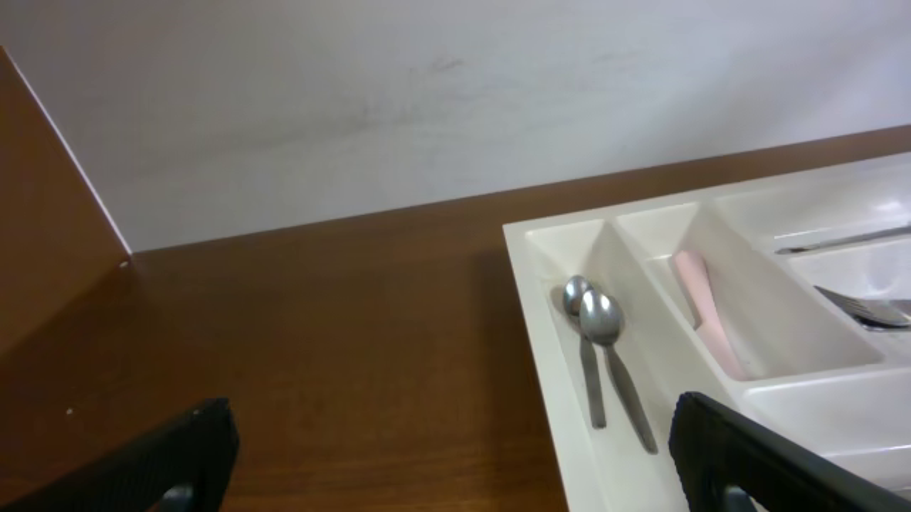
| lateral move to align with the tray at (548, 320) | 5.8 cm to the right |
| the small spoons at (599, 316) distance along gripper axis | 21.7 cm |
| the small spoons at (599, 316) horizontal side vs hand | right |
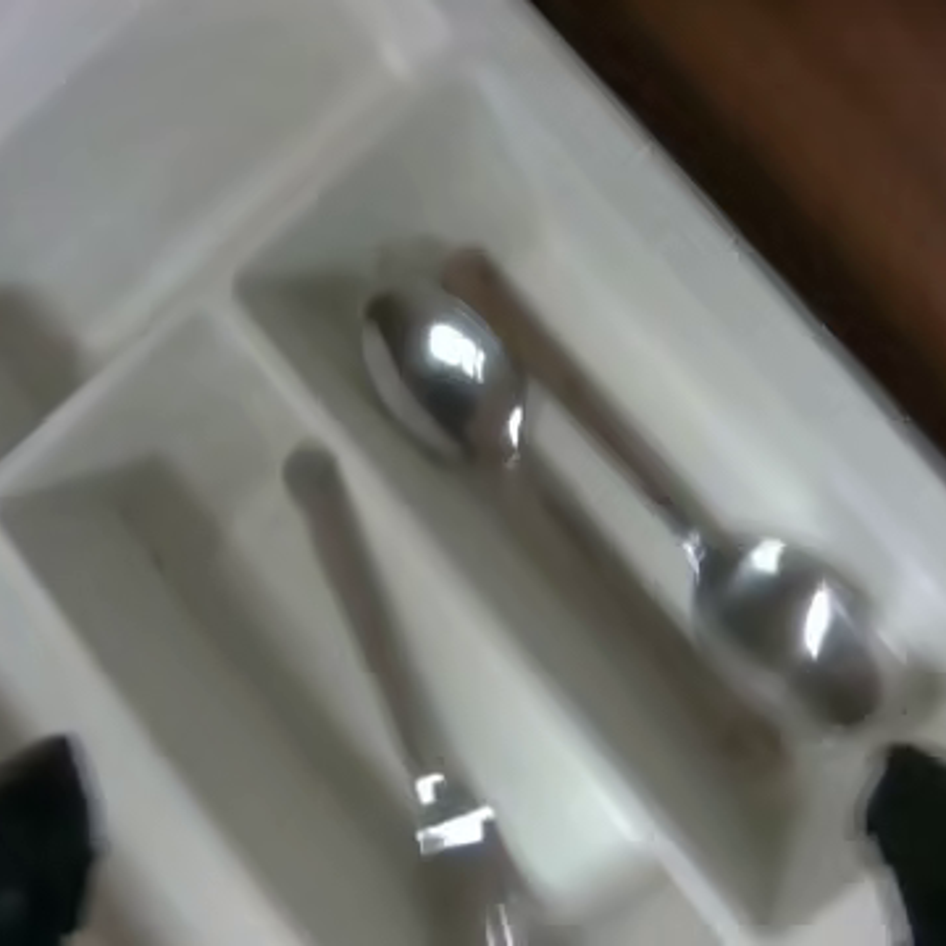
| lateral move to align with the fork at (395, 687) | 2.9 cm to the left |
| the fork at (395, 687) distance along gripper axis | 16.1 cm |
